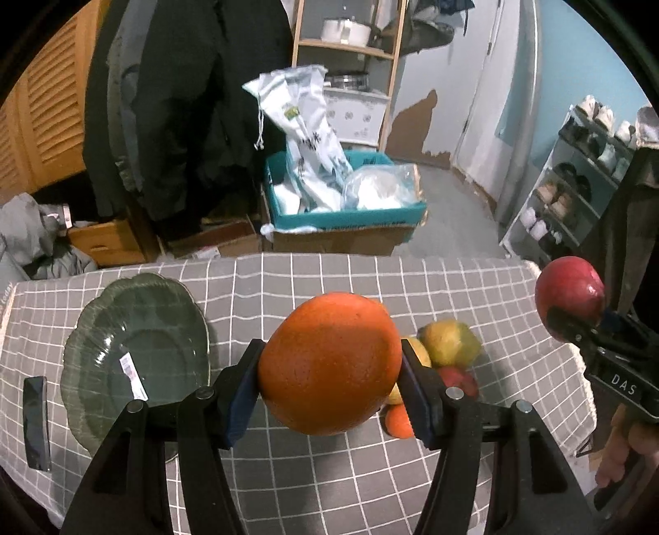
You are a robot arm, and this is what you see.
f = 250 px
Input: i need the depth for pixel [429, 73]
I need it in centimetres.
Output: Pixel [429, 73] sits about 109.8 centimetres away.
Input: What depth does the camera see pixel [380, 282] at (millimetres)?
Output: The depth is 361 millimetres.
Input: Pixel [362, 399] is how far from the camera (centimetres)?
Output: That's 8.1 centimetres.
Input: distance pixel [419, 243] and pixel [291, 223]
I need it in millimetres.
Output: approx 723 millimetres
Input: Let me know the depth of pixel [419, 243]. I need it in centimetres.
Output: It's about 103.4 centimetres away.
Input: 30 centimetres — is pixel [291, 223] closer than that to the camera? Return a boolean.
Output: False
